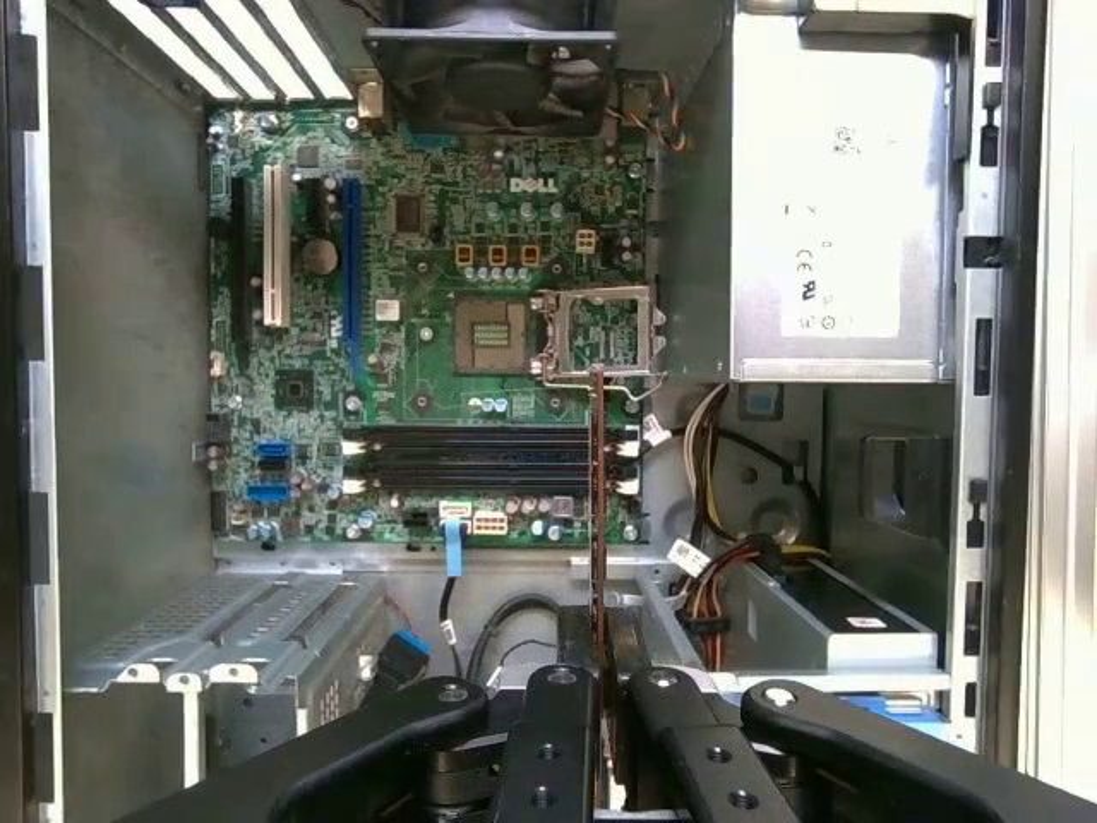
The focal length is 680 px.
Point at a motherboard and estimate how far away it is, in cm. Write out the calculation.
Pixel: (424, 295)
Opposite edges: (211, 321), (657, 340)
Span in pixels = √((657 − 211)² + (340 − 321)²) = 446 px
Physical span ≈ 24.7 cm
Distance = focal length × physical span ÷ span in pixels = 680 × 24.7 ÷ 446 = 37.7 cm
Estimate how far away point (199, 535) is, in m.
0.372
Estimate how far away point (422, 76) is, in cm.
26.5
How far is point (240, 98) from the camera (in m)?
0.369
